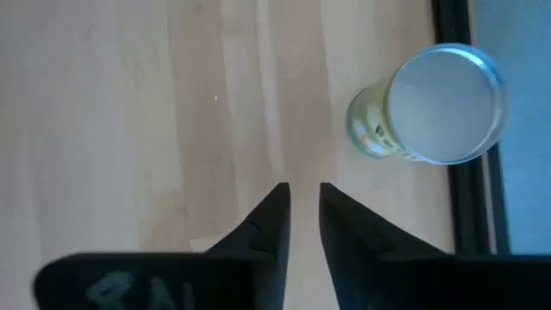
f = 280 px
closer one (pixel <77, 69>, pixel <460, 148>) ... pixel <460, 148>
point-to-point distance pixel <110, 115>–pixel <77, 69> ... 5.3cm
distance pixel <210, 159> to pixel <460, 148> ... 19.1cm
